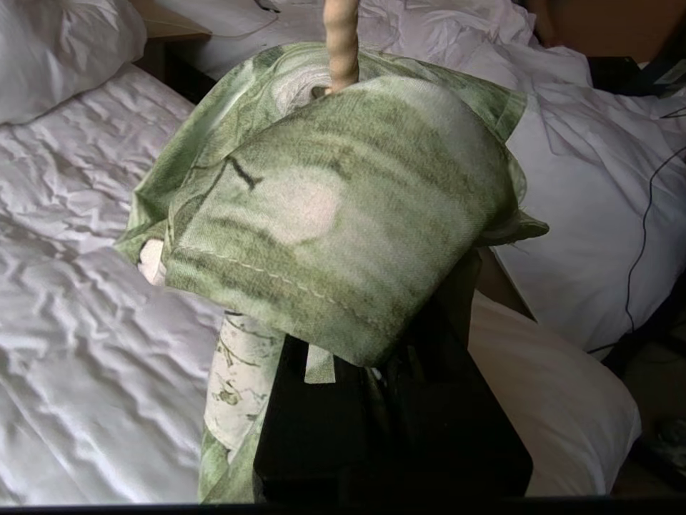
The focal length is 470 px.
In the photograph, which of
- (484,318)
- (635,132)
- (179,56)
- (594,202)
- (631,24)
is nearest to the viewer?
(484,318)

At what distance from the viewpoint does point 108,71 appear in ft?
3.121

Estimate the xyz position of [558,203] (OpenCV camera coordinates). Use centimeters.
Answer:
(49.7, -12.5, 110.0)

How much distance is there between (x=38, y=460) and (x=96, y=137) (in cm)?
59.6

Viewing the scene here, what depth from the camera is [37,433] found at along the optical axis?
1.342 feet

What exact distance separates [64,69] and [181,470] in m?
0.783

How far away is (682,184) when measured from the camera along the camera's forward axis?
3.641 ft

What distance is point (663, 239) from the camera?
106.8cm

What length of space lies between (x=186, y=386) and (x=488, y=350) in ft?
1.249

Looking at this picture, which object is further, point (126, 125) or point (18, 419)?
point (126, 125)

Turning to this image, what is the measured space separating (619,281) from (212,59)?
4.984 feet

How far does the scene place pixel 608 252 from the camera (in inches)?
42.51

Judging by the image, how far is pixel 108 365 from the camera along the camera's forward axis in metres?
0.480

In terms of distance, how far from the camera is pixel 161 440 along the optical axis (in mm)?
430

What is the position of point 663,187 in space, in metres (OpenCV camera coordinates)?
(0.730, -0.161, 1.095)

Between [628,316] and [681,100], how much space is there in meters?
0.775

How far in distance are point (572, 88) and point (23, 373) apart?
150.6 cm

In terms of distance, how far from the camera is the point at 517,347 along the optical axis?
2.055 feet

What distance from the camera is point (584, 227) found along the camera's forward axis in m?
1.088

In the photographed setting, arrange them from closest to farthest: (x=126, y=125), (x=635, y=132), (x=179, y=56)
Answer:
(x=126, y=125)
(x=635, y=132)
(x=179, y=56)

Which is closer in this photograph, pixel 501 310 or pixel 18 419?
pixel 18 419

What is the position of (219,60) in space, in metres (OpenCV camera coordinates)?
(-0.465, -0.737, 1.696)

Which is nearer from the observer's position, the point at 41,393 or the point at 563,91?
the point at 41,393
